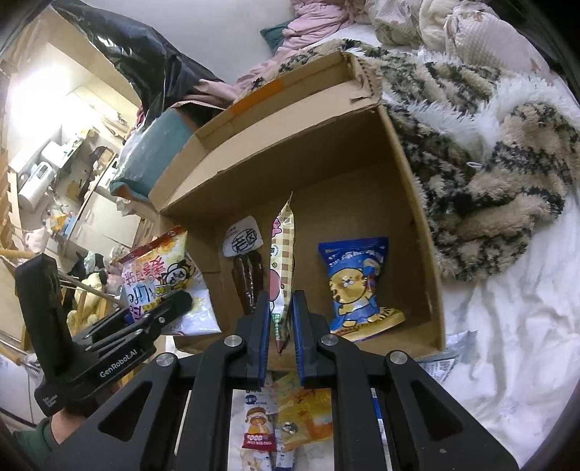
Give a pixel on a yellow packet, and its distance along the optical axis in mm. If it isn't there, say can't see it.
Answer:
(308,413), 161 mm
